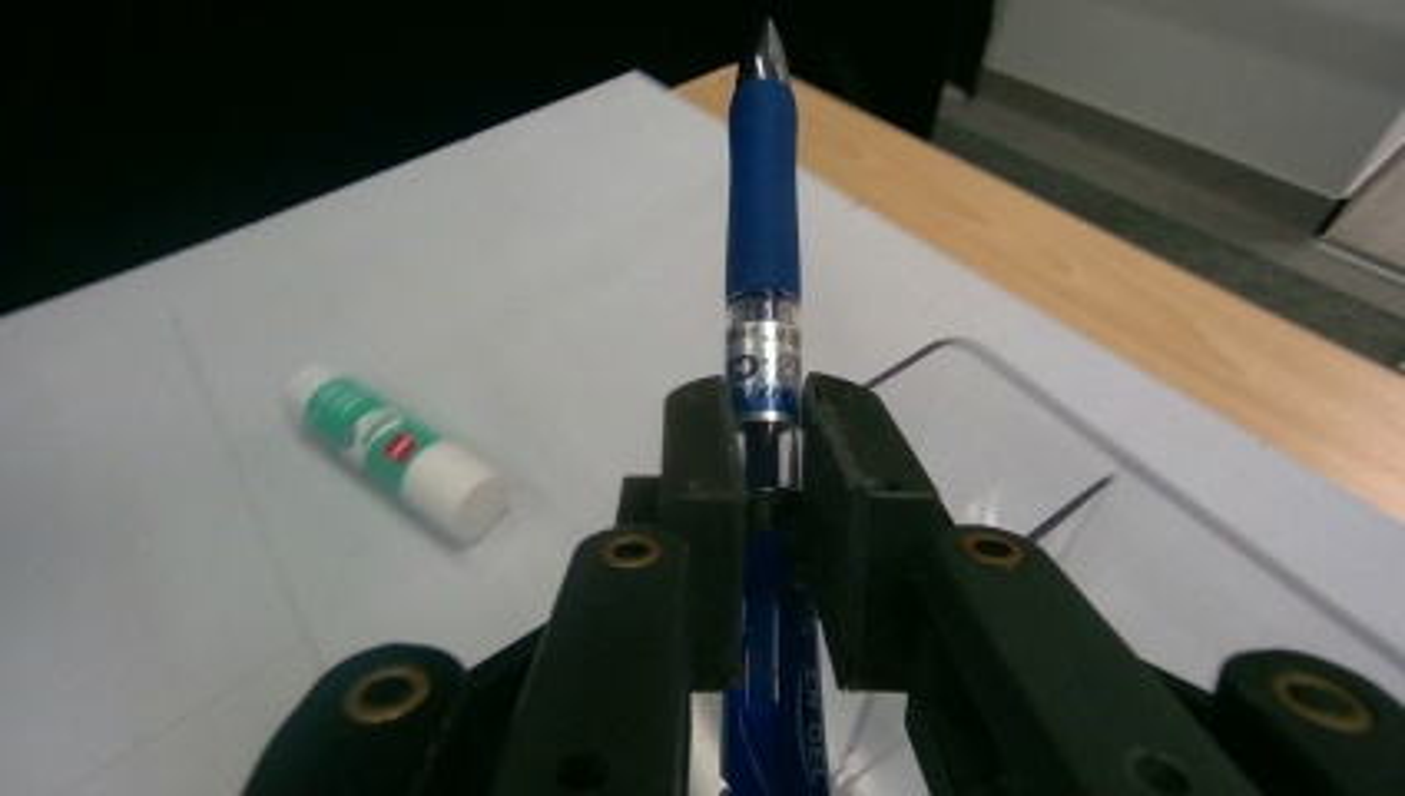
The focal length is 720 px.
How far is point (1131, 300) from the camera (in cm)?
34.0
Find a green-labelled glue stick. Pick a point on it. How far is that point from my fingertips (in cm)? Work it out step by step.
Where the fingertips would meet: pixel (758, 439), depth ~ 11.2 cm
Green-labelled glue stick: pixel (445, 485), depth ~ 23.6 cm
Ahead = object depth - fingertip depth = 23.6 - 11.2 = 12.4 cm
Right of the fingertips ~ -9.3 cm
Down from the fingertips ~ 2.3 cm
Total distance = sqrt(ahead**2 + right**2 + down**2) = sqrt(12.4**2 + (-9.3)**2 + 2.3**2) = 15.7 cm
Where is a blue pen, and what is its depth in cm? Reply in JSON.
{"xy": [773, 714], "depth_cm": 7.9}
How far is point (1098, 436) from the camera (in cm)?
26.5
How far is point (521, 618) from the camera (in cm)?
22.9
